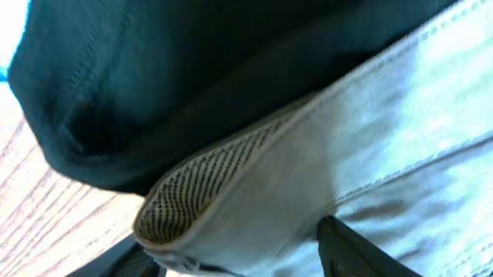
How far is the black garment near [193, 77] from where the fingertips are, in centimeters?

approx 5.9 centimeters

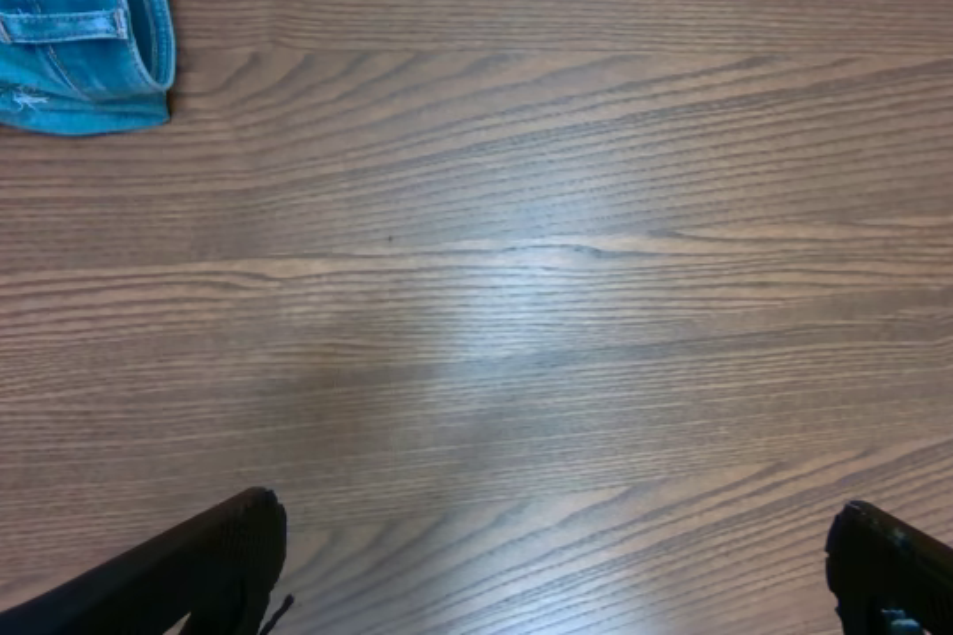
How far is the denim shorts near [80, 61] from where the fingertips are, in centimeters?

approx 32.3 centimeters

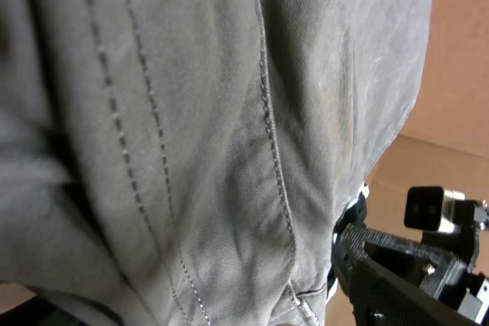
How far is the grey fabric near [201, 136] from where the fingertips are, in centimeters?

approx 4.4 centimeters

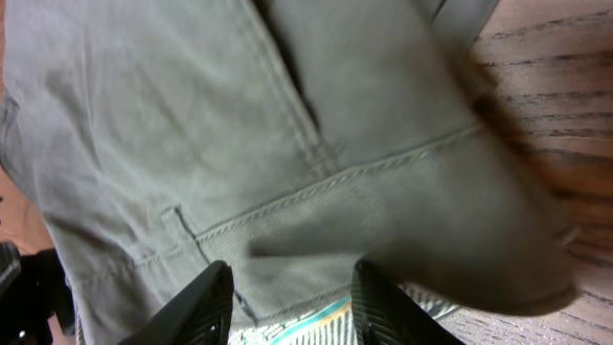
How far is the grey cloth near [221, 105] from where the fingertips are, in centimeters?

approx 7.3 centimeters

